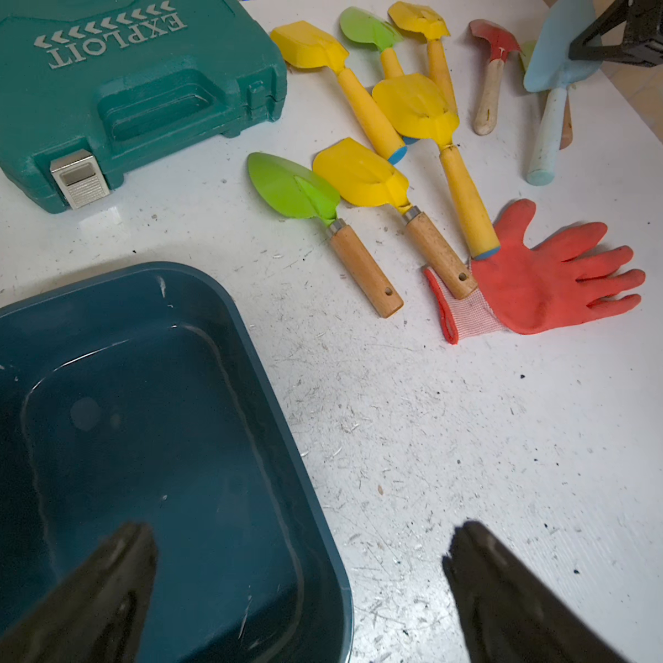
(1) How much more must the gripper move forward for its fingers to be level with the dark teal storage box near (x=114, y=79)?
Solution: Depth-wise, along the approach, the dark teal storage box near (x=114, y=79) lies in front of the fingers by 28.4 centimeters.
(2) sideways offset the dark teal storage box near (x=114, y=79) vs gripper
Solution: The left/right displacement of the dark teal storage box near (x=114, y=79) relative to the tool tip is 15.0 centimeters to the left.
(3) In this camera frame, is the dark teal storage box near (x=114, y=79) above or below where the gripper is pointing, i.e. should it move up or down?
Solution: To be aimed dead at the dark teal storage box near (x=114, y=79), I should move in my camera view up.
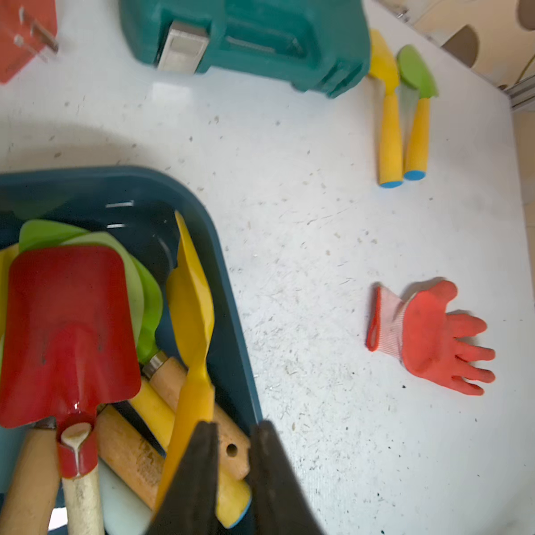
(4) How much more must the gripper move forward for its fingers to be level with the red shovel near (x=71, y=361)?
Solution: Depth-wise, along the approach, the red shovel near (x=71, y=361) lies in front of the fingers by 5.7 centimeters.
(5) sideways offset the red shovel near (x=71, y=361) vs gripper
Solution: The left/right displacement of the red shovel near (x=71, y=361) relative to the tool tip is 8.7 centimeters to the left.
